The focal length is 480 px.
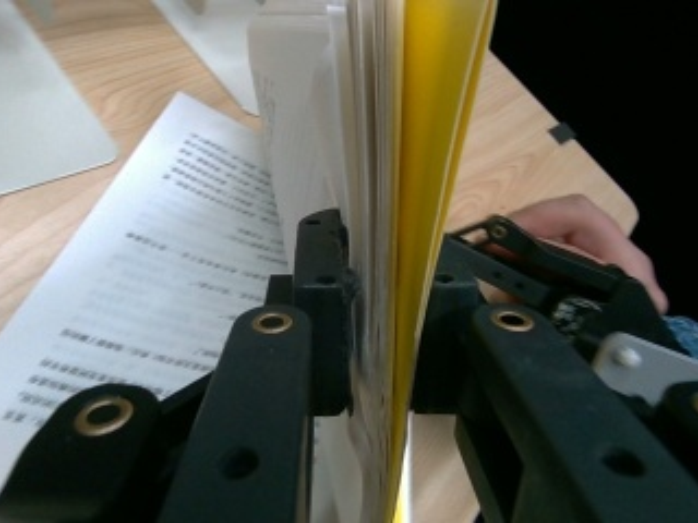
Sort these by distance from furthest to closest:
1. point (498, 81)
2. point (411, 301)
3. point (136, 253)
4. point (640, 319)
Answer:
1. point (498, 81)
2. point (136, 253)
3. point (640, 319)
4. point (411, 301)

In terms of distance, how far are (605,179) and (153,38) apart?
17.30 inches

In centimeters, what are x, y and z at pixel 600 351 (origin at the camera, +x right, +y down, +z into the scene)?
(8.9, 3.2, 17.0)

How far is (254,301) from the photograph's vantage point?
230 mm

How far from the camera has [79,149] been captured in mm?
223

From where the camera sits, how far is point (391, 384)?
0.08 m

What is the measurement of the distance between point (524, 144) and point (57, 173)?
0.38 meters

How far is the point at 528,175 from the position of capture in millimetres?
422

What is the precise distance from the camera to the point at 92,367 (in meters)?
0.18

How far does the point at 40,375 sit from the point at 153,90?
0.17m

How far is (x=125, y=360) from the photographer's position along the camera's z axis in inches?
7.41

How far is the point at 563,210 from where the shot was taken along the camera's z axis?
25.3 centimetres

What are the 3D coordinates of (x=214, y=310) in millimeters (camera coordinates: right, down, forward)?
(-62, 23, 217)

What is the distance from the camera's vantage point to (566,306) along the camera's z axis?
0.638ft

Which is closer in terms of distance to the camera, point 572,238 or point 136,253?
point 136,253

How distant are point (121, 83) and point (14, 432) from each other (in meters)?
0.18

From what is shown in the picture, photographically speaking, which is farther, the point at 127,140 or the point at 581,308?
the point at 127,140

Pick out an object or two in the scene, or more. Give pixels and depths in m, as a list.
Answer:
- pages [153,284]: 0.209 m
